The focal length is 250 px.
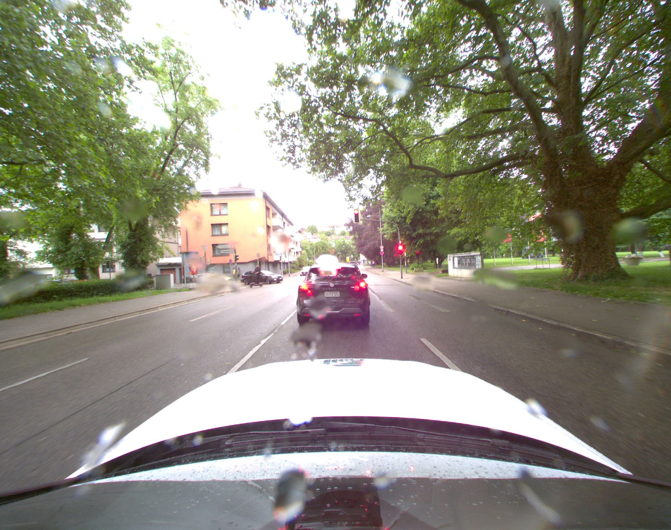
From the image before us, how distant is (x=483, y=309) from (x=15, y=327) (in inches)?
561

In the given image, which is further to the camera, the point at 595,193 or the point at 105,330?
the point at 595,193

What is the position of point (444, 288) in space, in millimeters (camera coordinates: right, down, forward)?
(5640, 1324, 13633)

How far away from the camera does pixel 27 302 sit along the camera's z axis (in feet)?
38.7

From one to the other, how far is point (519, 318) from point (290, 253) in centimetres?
4993

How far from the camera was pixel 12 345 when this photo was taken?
605cm

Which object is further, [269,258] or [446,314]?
[269,258]

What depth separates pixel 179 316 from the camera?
8.72 m

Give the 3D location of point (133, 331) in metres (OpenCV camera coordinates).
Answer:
(-5.65, 1.83, 6.86)

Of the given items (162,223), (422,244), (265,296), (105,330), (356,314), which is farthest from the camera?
(422,244)

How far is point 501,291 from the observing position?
1064 cm

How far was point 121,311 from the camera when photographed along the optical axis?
9.83 meters

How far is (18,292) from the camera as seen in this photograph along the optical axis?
1148 cm

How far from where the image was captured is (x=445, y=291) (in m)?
12.5

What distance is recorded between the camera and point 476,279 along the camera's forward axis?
15.6 metres

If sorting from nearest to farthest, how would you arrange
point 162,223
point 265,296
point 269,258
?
point 265,296, point 162,223, point 269,258

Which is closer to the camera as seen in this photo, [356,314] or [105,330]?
[356,314]

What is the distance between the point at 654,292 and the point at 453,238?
1019 inches

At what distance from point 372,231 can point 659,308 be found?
44.7 metres

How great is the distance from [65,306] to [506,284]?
19823 millimetres

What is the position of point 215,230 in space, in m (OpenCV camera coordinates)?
(-17.37, -4.47, 34.91)

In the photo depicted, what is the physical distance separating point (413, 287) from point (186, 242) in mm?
31593

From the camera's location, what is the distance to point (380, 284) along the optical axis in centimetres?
1841
